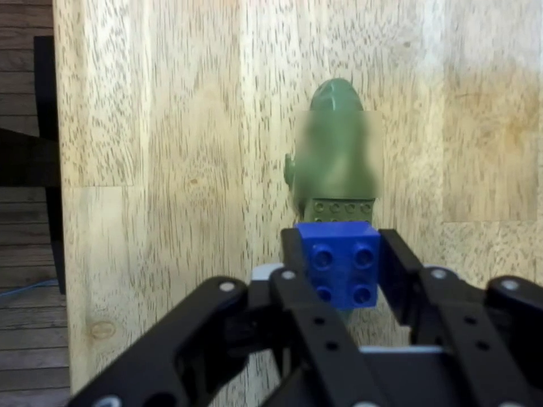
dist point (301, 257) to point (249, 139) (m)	0.130
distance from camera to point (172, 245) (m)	0.252
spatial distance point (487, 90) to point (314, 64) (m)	0.114
